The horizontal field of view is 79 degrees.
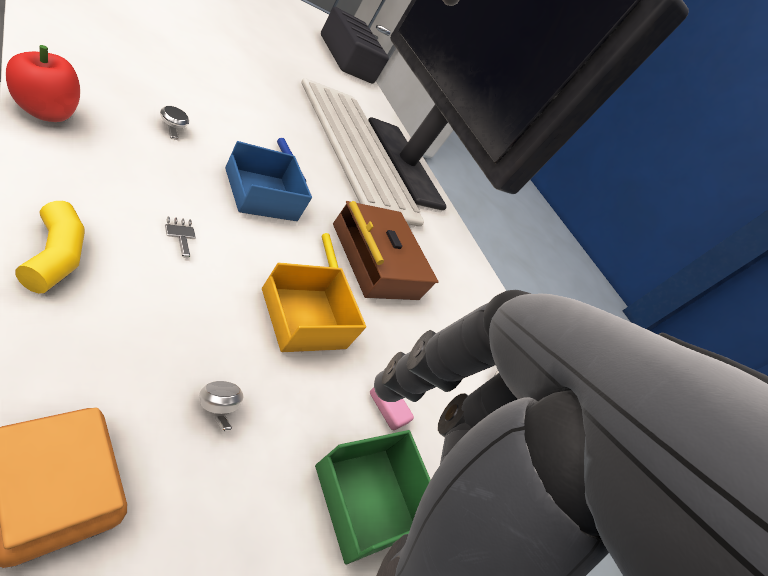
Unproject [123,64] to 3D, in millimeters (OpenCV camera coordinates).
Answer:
(-424, -364, 758)

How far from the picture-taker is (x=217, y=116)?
0.813 m

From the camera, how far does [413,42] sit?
1.044m

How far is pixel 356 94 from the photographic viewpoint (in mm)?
1234

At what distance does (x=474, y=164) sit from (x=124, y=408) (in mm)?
3596

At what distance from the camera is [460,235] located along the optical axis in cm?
104.8

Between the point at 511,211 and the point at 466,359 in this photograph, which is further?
the point at 511,211

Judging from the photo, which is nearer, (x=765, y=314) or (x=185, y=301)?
(x=185, y=301)

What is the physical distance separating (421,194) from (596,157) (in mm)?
3392

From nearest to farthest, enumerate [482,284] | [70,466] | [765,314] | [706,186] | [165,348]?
[70,466]
[165,348]
[482,284]
[765,314]
[706,186]

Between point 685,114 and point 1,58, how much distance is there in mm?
3940

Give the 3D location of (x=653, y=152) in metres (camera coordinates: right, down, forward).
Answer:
(2.033, -1.022, 3.516)

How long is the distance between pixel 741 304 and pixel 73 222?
146.35 inches

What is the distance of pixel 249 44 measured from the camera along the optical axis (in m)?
1.066

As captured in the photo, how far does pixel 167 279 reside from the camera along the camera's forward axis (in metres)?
0.546

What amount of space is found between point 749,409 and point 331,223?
76.3 centimetres

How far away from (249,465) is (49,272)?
10.47 inches

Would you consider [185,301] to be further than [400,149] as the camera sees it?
No

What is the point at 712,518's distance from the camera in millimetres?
53

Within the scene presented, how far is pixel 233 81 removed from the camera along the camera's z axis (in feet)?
3.019

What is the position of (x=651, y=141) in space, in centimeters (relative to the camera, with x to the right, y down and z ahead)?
(202.6, -110.9, 353.1)

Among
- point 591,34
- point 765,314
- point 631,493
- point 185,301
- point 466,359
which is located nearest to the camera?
point 631,493

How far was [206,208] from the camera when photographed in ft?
2.152
